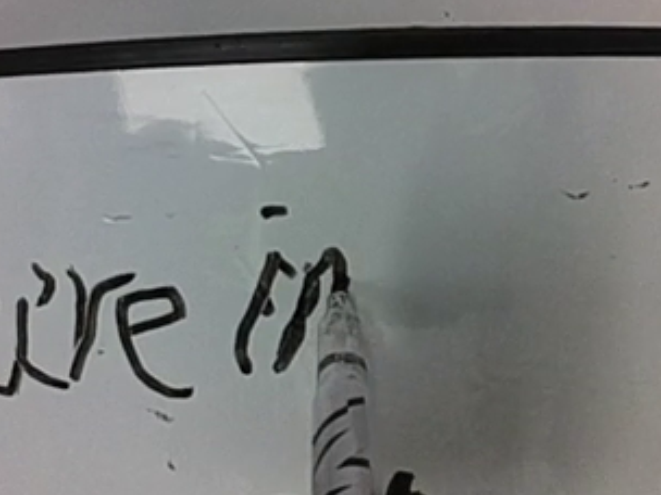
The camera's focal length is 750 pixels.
Input: Verify: the board near [644, 350] has smaller depth from the camera than point [166, 18].
Output: yes
Input: Find out if the white marker near [342, 415] is farther than 3 inches from the camera
Output: yes
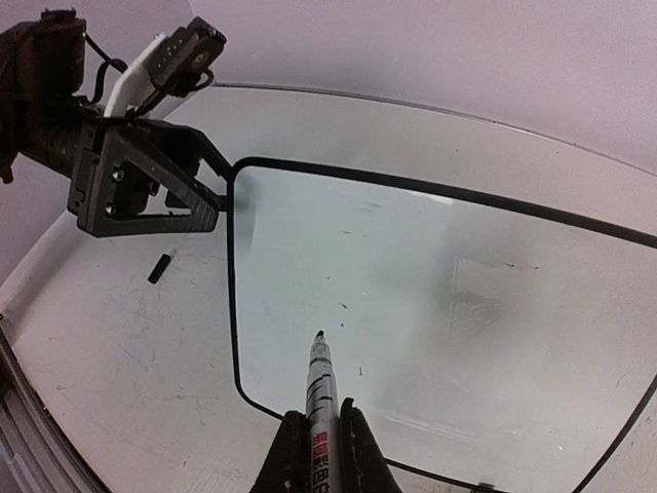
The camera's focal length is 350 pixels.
Input: Verify: the white marker near [320, 375] has smaller depth from the camera than point [136, 23].
Output: yes
Input: Find out if point [592, 39] is farther than 9 inches from the camera
Output: yes
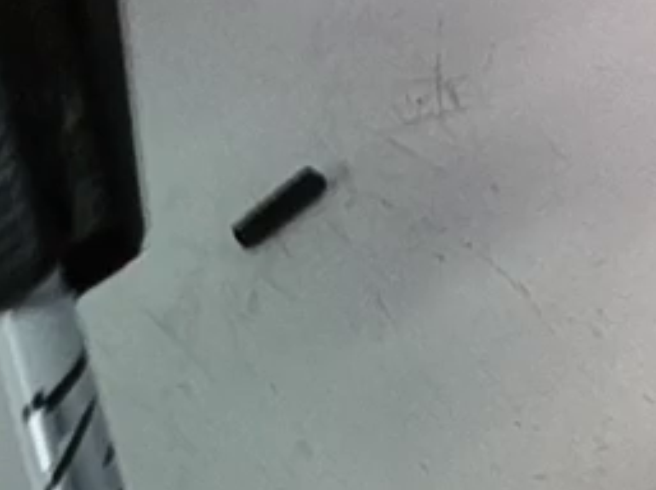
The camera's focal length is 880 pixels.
Input: Verify: the small black cap near [274, 205] has smaller depth from the camera than point [654, 16].
Output: yes
Input: Find out if point [363, 463] is farther than 7.6 inches from the camera
Output: yes
